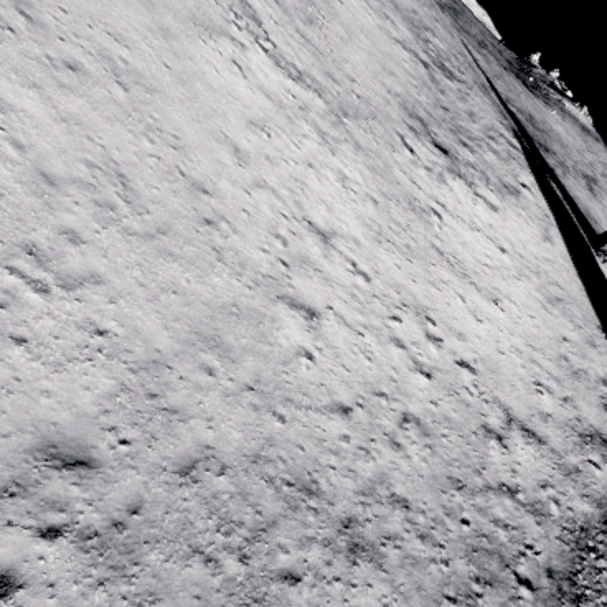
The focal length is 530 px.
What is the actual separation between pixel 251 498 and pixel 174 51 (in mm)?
11674

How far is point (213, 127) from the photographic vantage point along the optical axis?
1446 cm

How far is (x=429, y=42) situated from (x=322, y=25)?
46.8ft

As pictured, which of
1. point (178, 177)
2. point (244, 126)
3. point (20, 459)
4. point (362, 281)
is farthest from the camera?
point (362, 281)

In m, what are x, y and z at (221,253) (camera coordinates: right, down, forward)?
(-2.09, -1.31, 13.25)

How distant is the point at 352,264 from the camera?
1747 centimetres

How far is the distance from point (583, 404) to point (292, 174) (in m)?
18.1

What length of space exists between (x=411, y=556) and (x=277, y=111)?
45.3 ft

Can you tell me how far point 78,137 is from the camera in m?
10.8

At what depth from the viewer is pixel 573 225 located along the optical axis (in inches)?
1530

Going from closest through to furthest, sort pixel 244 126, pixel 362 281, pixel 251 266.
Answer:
pixel 251 266, pixel 244 126, pixel 362 281

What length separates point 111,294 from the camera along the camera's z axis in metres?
10.3

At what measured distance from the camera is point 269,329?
1365cm

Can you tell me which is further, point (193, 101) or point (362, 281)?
point (362, 281)

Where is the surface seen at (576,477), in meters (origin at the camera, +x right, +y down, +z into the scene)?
(10.86, 6.87, 21.95)

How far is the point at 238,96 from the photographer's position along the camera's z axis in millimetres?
15775

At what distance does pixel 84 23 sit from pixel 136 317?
23.8 feet

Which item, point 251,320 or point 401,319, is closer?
point 251,320

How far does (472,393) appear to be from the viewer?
19.8m

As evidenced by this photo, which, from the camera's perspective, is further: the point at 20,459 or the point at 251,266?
the point at 251,266

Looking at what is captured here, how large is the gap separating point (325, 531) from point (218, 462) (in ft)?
11.1

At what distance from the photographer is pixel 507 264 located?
87.2 feet

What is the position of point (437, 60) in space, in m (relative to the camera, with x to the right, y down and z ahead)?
(8.38, -15.32, 32.61)
